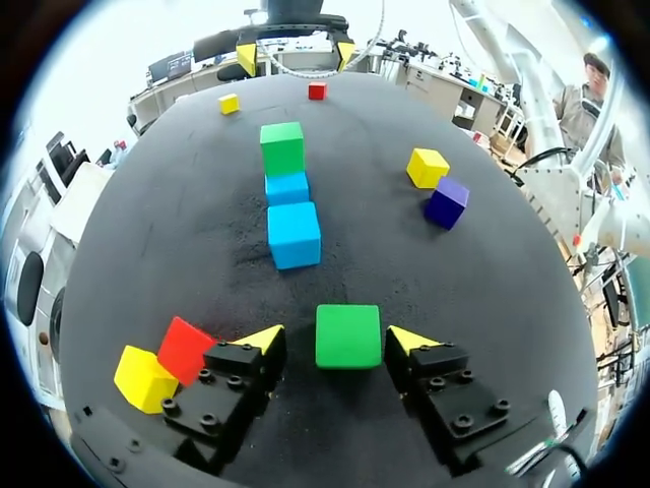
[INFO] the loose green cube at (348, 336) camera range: 9.5 cm
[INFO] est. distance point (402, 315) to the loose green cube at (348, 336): 5.3 cm
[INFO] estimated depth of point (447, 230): 17.6 cm
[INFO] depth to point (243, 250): 15.0 cm
